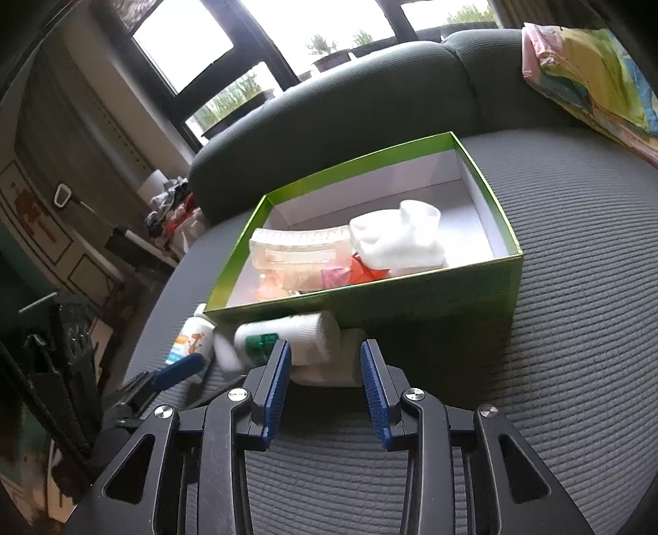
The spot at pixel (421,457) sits five centimetres from the camera.
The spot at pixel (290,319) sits eighteen centimetres from the camera.
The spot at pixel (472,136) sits thirty-three centimetres from the camera.
